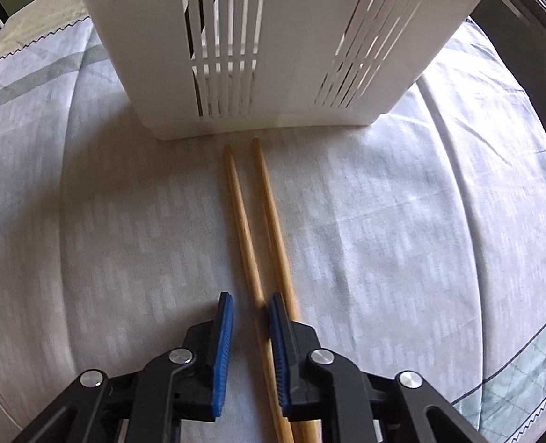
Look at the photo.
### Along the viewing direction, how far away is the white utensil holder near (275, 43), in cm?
I'd estimate 8.6cm.

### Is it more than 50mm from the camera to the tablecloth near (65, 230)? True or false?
true

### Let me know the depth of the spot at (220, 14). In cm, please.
The spot at (220, 14) sits about 7.0cm away.

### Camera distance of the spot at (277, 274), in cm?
Its depth is about 13.1cm.

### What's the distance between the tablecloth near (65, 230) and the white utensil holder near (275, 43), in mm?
It's about 134mm.

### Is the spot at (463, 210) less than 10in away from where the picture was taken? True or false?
true

